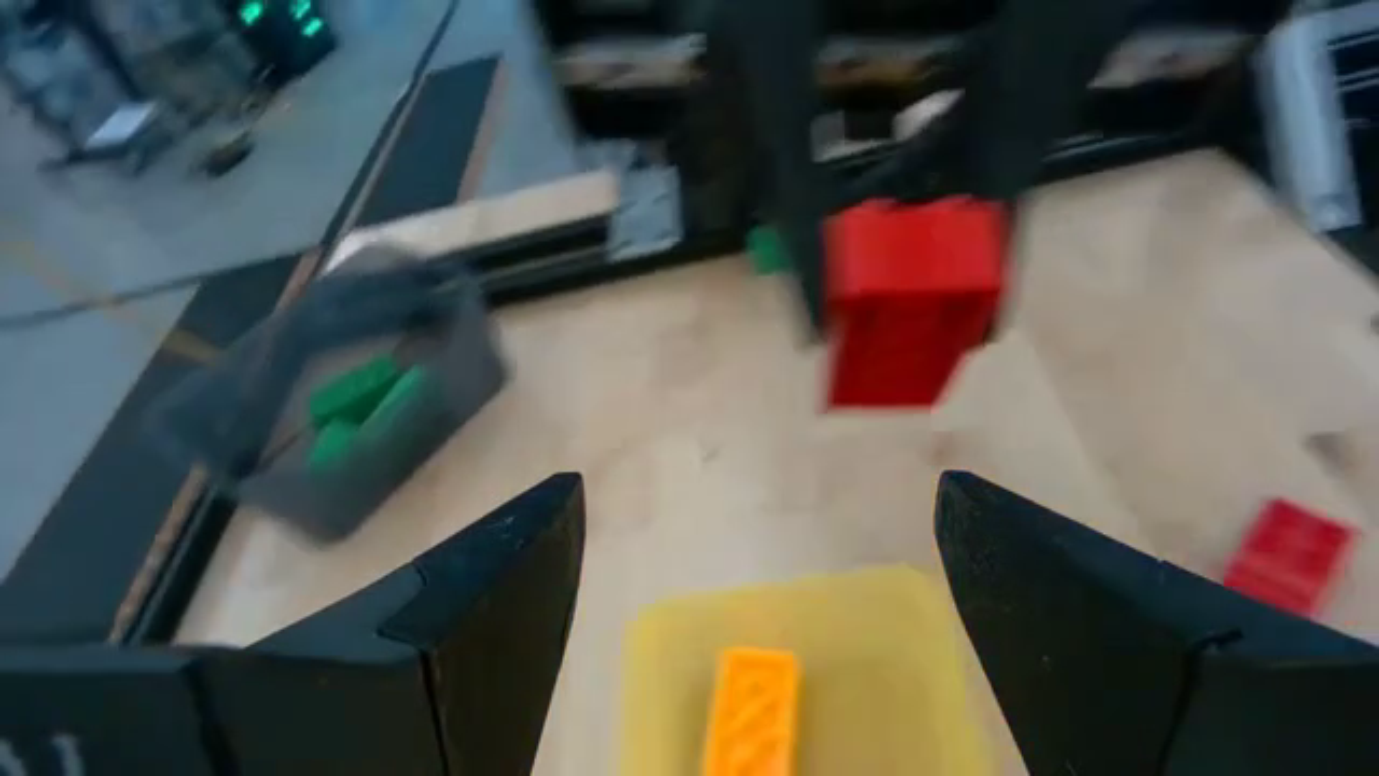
Q1. What horizontal direction, left or right, takes the yellow bin at (865, 624) to the dark grey bin at (399, 309) in this picture?
(A) right
(B) left
A1. B

Q2. Relative to the green block at (347, 399), is the yellow bin at (865, 624) farther from or closer to the camera?
(A) closer
(B) farther
A2. A

Q3. Regarding the picture, is the dark grey bin at (399, 309) down or up from the yellow bin at (865, 624)?
(A) down
(B) up
A3. B

